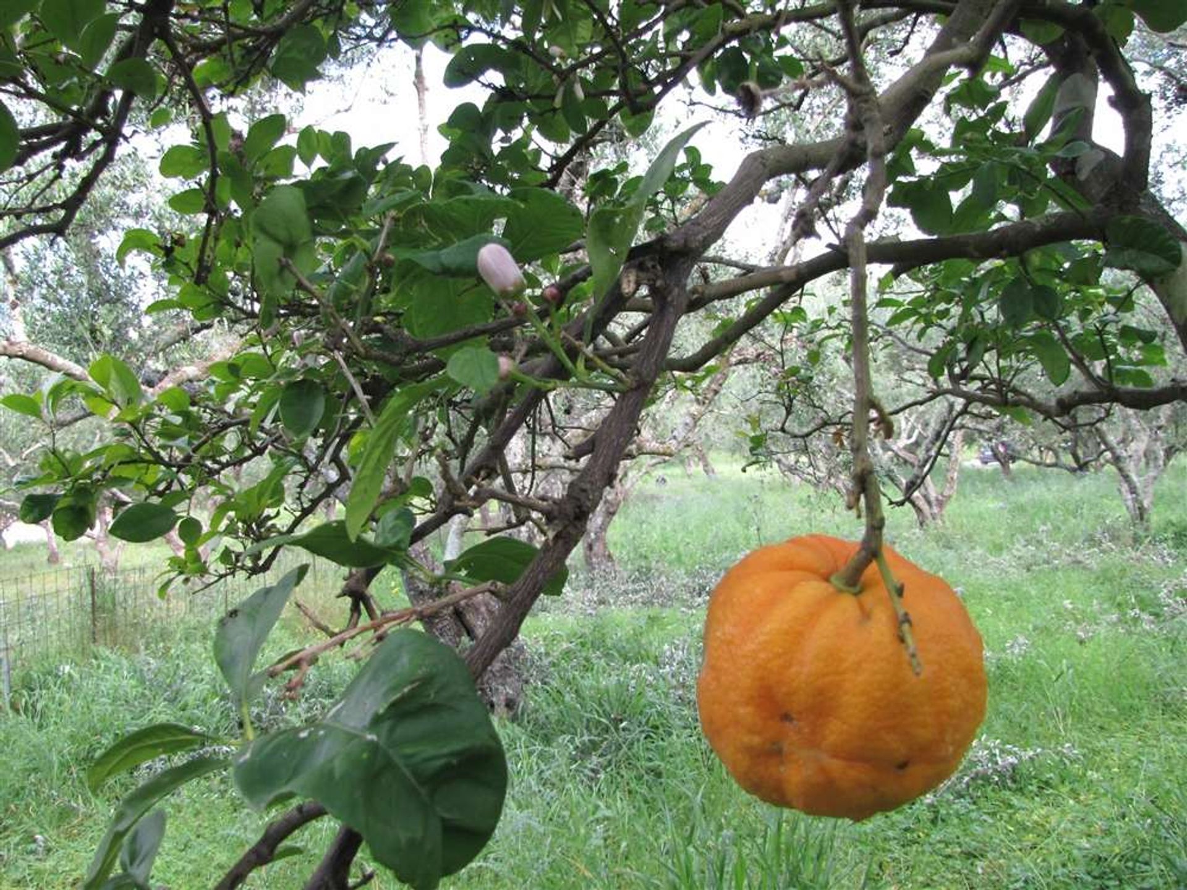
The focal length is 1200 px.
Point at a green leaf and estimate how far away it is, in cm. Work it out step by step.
Position in the image: (628, 217)
Opposite edges: (593, 296), (696, 123)
Apparent size = sqrt((696 - 593)**2 + (296 - 123)**2) = 201 px
Physical size ~ 8.0 cm
Distance from the camera = focal length * physical size / apparent size = 1200 * 8.0 / 201 = 47.8 cm
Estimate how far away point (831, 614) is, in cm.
46.6
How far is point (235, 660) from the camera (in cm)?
48.3
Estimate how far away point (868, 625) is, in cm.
45.8
